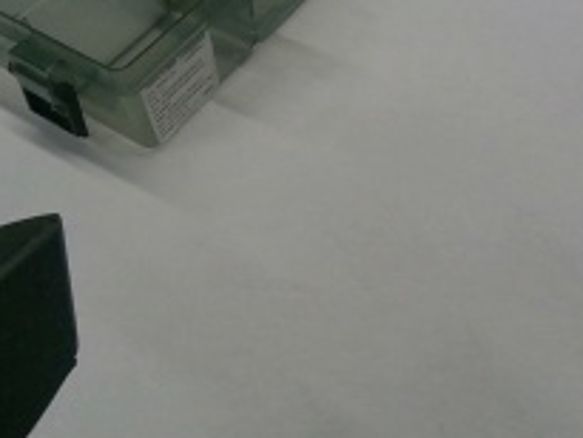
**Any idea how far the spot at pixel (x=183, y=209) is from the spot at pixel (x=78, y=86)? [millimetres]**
Around 54 mm, point to point.

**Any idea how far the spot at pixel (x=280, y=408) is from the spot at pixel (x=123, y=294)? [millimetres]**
Around 62 mm, point to point.

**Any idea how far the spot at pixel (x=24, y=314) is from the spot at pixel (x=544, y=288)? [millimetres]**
Around 155 mm, point to point.

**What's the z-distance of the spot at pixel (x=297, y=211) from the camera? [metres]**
I'd estimate 0.21 m.

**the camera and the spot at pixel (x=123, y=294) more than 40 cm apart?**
nope

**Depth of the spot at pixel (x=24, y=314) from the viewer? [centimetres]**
8 cm from the camera.

